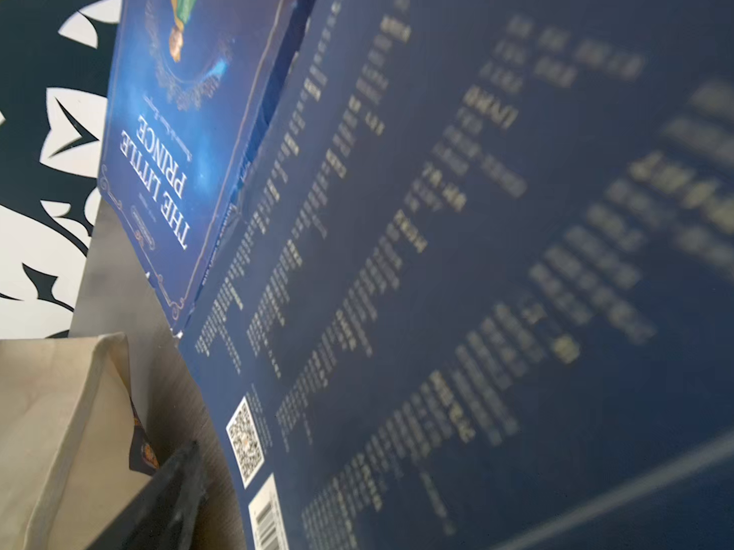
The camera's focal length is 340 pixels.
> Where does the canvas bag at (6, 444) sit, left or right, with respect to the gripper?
left
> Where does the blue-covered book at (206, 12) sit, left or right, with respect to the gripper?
left
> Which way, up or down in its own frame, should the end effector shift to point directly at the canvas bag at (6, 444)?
down
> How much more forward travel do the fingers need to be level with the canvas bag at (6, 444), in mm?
roughly 113 mm
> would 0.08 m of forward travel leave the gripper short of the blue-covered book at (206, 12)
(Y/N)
Y
